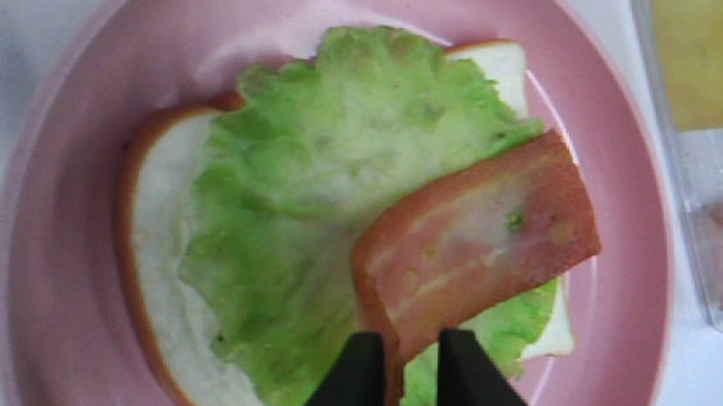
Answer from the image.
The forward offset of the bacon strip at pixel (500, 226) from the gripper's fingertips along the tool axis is 0.07 m.
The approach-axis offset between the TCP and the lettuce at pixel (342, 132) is 0.07 m.
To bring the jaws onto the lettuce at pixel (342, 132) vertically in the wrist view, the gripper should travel 0.03 m up.
